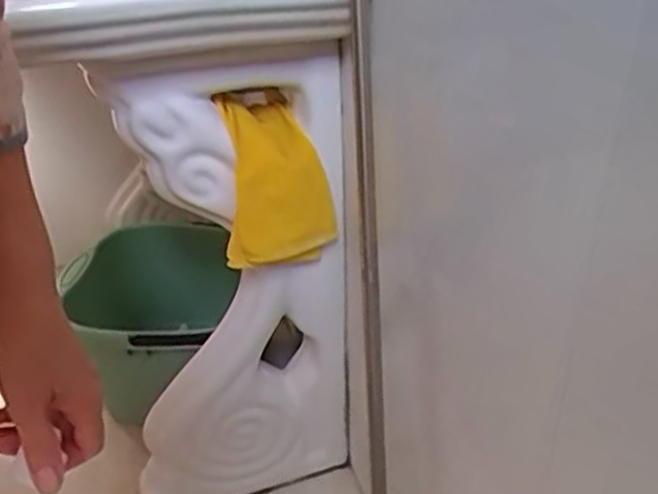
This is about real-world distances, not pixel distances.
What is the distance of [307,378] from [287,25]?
22.45 inches

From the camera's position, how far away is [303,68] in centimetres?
83.2

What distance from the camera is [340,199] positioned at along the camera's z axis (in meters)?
0.918

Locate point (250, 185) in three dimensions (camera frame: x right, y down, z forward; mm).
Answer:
(-89, -70, 854)

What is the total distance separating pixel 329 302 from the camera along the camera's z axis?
0.994 m

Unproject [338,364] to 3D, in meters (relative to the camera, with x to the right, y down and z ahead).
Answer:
(0.013, 0.168, 1.067)

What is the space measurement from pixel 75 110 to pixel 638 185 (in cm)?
117.2

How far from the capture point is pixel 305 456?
1150mm

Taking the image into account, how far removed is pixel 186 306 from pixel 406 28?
0.792 meters

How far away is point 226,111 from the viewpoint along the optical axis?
2.792 ft

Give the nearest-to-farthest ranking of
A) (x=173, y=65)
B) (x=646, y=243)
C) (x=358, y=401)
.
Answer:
(x=646, y=243) → (x=173, y=65) → (x=358, y=401)

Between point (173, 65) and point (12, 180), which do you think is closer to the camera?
point (12, 180)

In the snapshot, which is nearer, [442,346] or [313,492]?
[442,346]

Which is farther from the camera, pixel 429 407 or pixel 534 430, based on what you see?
pixel 429 407

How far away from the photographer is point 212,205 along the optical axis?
86.2cm

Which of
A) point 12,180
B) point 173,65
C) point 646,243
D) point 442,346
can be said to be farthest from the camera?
point 442,346

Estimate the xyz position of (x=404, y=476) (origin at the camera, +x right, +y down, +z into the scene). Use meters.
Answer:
(0.094, 0.287, 0.927)

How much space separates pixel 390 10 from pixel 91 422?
0.627 metres

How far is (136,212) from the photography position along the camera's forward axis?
152.9 centimetres

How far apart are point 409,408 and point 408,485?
106mm

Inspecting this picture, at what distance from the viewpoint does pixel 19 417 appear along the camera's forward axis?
18.95 inches

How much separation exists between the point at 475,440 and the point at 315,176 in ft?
1.136

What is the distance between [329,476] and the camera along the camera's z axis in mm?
1200
